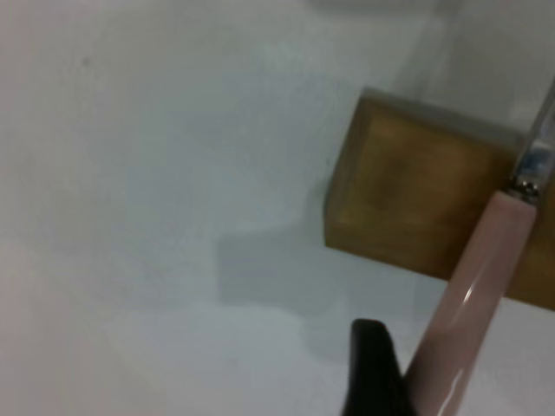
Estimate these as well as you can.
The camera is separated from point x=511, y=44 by 13.3 centimetres.
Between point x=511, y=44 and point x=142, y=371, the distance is 14.7 centimetres.
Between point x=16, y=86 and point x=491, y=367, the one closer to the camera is point x=16, y=86.
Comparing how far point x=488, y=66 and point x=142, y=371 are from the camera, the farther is point x=142, y=371.
